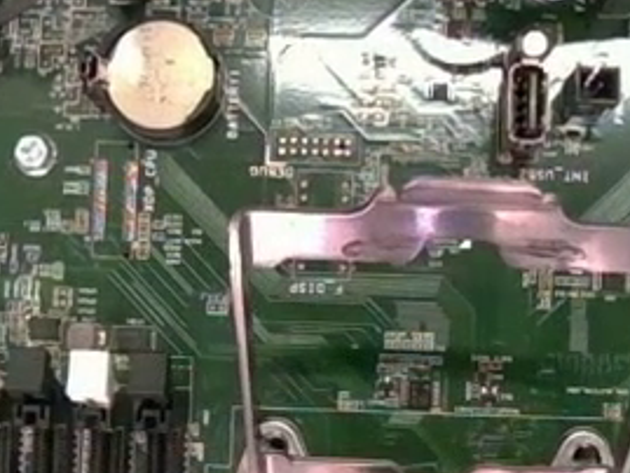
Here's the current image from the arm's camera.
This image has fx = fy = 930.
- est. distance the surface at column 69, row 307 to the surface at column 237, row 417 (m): 0.037
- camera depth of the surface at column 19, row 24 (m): 0.180
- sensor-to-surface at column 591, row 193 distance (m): 0.169
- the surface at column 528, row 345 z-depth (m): 0.166
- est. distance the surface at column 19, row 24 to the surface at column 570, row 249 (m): 0.110
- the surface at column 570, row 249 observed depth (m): 0.163
